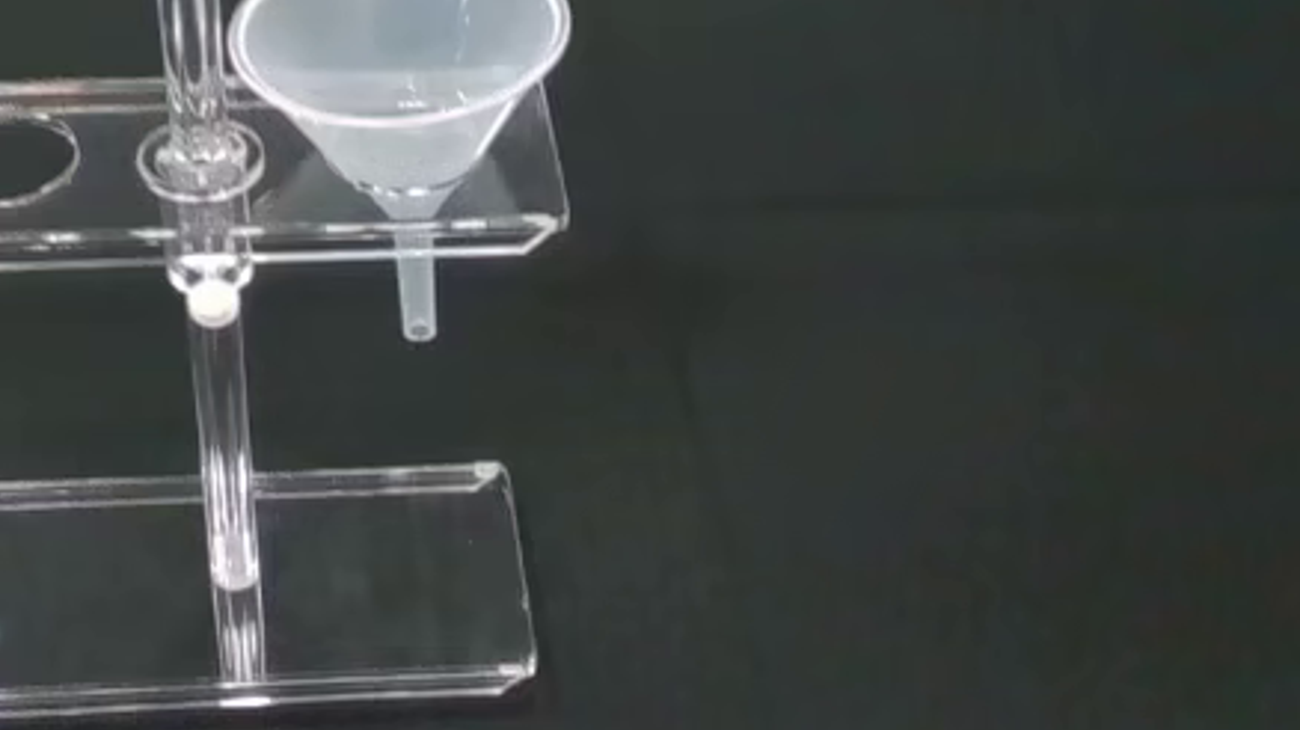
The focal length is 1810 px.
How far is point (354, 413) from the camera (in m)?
0.69
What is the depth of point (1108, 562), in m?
0.64
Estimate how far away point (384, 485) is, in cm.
65.7
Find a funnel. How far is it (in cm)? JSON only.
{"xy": [396, 48], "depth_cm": 51.2}
